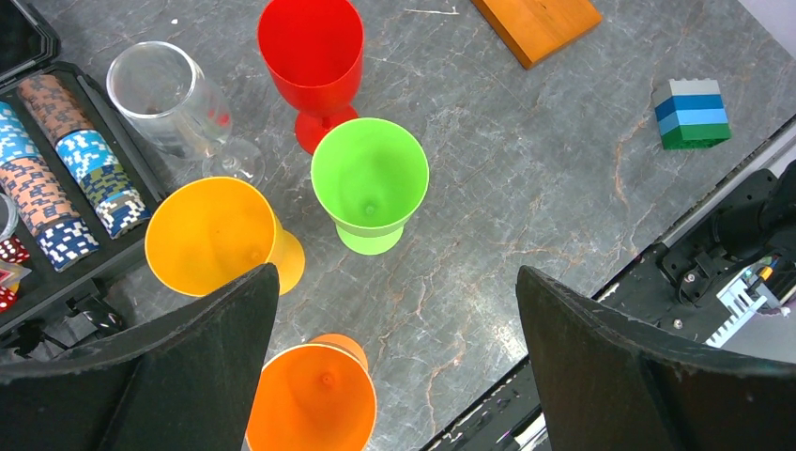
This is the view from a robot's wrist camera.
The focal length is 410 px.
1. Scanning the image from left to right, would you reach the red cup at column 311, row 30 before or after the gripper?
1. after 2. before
2. before
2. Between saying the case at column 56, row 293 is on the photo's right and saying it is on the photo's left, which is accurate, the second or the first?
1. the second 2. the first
1. the second
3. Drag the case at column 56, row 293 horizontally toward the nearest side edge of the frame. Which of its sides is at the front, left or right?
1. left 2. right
1. left
